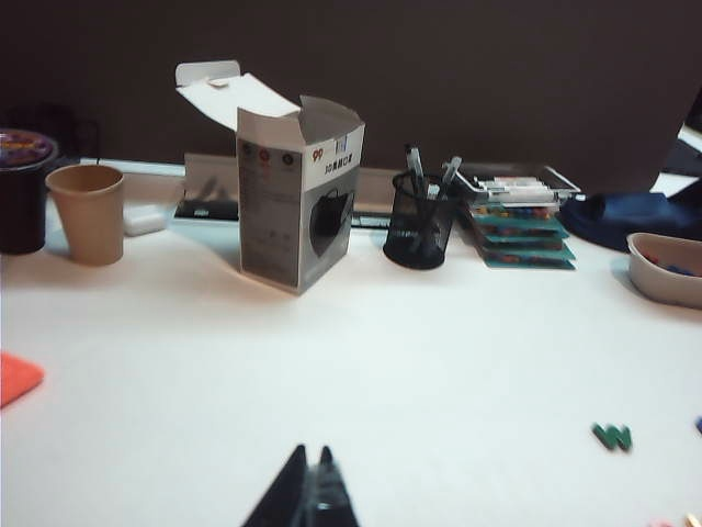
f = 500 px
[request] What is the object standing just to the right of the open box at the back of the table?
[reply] A black mesh pen holder
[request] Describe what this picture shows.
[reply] A robot gripper reaches over a white table with assorted items along its back edge and a few small colourful pieces nearer the camera.
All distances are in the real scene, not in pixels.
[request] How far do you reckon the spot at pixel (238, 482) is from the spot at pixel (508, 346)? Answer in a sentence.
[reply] The spot at pixel (508, 346) lies at a distance from the spot at pixel (238, 482) of about 0.303 metres.
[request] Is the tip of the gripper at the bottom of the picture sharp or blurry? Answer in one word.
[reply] Blurry
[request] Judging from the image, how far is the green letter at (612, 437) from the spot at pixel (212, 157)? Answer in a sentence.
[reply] A straight line from the green letter at (612, 437) to the spot at pixel (212, 157) would be 0.608 metres long.
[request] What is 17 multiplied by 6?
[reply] 102
